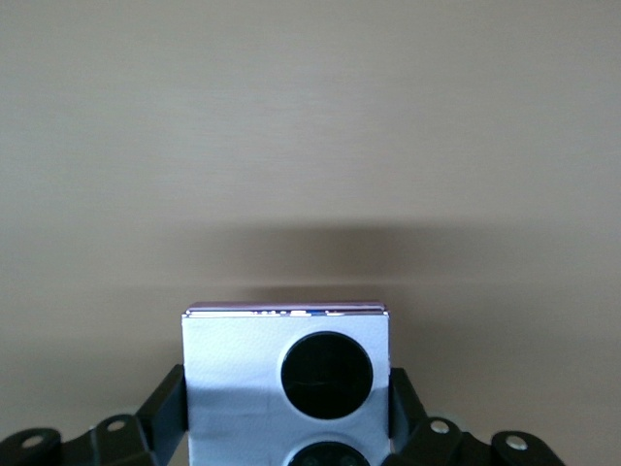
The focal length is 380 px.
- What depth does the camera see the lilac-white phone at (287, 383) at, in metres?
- 0.129 m
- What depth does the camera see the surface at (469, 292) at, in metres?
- 0.205 m
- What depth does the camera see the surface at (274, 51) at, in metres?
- 0.188 m
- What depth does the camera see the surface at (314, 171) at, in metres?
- 0.197 m
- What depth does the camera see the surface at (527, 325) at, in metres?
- 0.208 m
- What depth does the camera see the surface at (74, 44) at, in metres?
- 0.188 m
